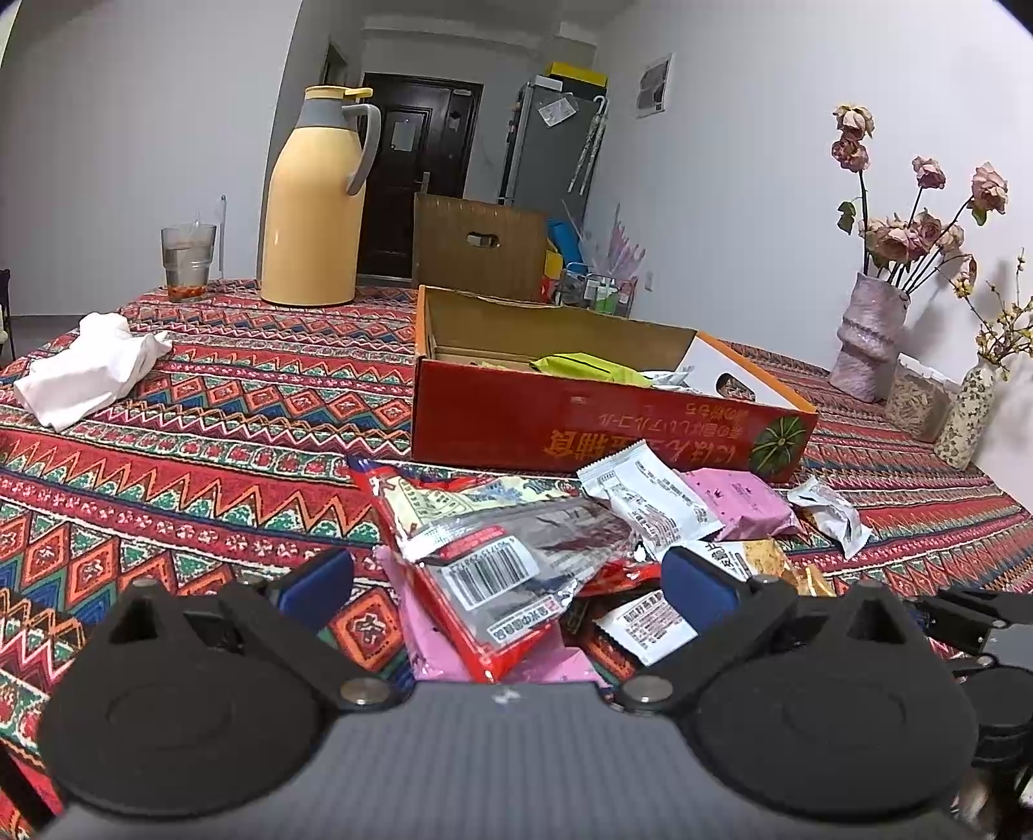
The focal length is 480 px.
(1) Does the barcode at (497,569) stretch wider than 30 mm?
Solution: no
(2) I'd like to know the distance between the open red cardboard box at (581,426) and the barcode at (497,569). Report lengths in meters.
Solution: The Euclidean distance from the open red cardboard box at (581,426) to the barcode at (497,569) measures 0.162 m.
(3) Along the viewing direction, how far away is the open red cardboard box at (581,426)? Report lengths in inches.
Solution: In this image, the depth of the open red cardboard box at (581,426) is roughly 12.3 in.
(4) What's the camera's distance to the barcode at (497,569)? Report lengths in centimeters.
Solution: The camera is separated from the barcode at (497,569) by 16.6 cm.
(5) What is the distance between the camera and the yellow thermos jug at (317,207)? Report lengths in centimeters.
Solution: The yellow thermos jug at (317,207) lies at roughly 54.4 cm from the camera.
